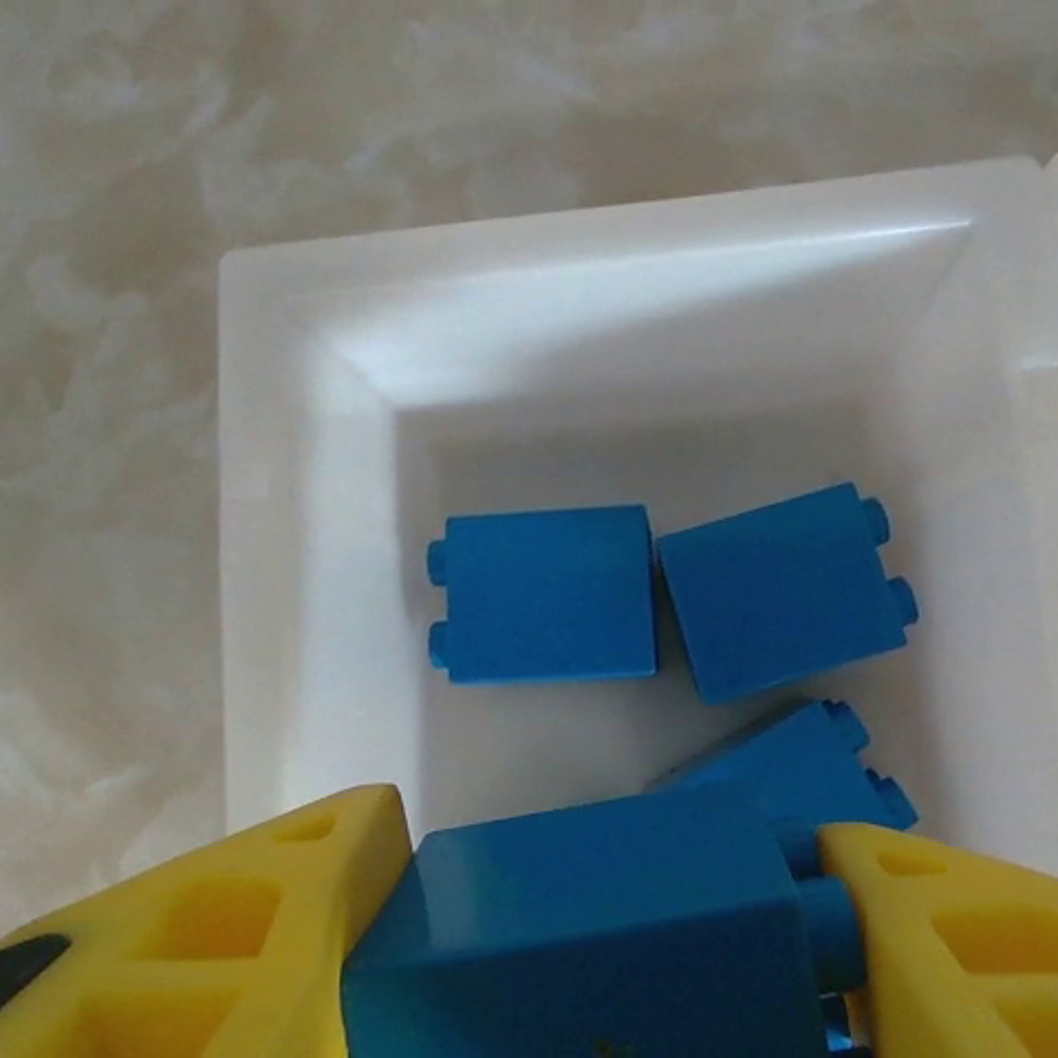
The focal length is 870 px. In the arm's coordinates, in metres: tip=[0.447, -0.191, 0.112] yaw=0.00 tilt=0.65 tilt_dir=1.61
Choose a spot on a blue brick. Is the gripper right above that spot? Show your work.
Blue brick: pixel (589, 904)
Going straight down, the gripper lands at: (623, 852)
Offset right in the picture ≈ -0.002 m
Offset up in the picture ≈ -0.001 m
Picture right, in the arm's axes = (cos(yaw), sin(yaw)) = (cos(0.00), sin(0.00)) = (1.000, 0.000)
Picture up, in the arm's axes = (-sin(yaw), cos(yaw)) = (0.000, 1.000)
Move = offset right × picture right + offset up × picture up = -0.002 × (1.000, 0.000) + (-0.001) × (0.000, 1.000) = (-0.002, -0.001) m
Target = tip + move = (0.447, -0.191) + (-0.002, -0.001) = (0.445, -0.192) m
Length of the move = √((-0.002)² + (-0.001)²) = 0.002 m
Lined up (within 0.02 m)? 0.002 < 0.02, so yes
